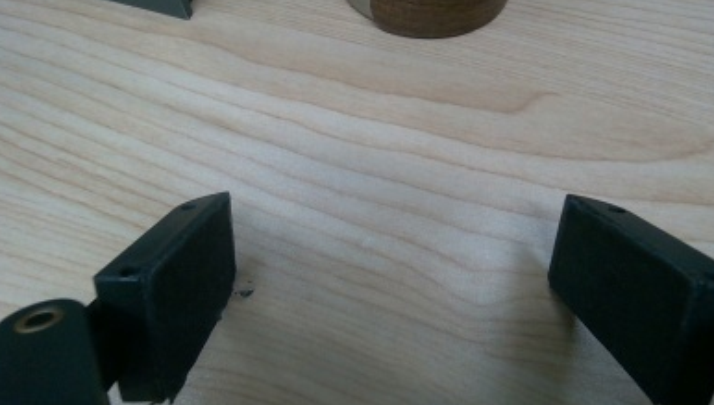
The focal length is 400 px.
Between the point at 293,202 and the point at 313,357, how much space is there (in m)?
0.04

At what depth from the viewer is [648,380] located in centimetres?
6.5

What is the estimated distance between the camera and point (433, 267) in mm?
104

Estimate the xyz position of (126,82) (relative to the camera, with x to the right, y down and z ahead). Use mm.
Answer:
(-77, -40, 133)

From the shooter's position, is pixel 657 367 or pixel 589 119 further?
pixel 589 119

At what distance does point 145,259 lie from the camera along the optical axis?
2.45 inches

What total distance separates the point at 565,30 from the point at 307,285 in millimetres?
127

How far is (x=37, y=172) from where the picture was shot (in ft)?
0.38

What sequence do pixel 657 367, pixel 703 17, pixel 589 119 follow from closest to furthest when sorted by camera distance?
pixel 657 367
pixel 589 119
pixel 703 17

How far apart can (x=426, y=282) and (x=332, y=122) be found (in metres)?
0.06

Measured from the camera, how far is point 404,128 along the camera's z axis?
0.12m

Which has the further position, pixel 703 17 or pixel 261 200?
pixel 703 17

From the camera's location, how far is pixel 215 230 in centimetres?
8.1

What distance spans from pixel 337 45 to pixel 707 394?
0.13 metres

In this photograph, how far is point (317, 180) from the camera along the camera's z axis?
0.12m

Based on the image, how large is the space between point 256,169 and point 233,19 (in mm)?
66

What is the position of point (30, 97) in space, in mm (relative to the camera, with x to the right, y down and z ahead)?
(-108, -35, 130)

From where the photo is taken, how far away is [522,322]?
0.321ft

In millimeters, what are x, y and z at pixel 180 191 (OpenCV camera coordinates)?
(-50, -3, 114)

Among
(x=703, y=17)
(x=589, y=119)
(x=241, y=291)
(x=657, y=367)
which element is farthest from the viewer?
(x=703, y=17)

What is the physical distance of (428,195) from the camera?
4.47 inches

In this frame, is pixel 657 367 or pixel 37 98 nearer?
pixel 657 367

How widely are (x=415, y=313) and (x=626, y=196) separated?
69 millimetres
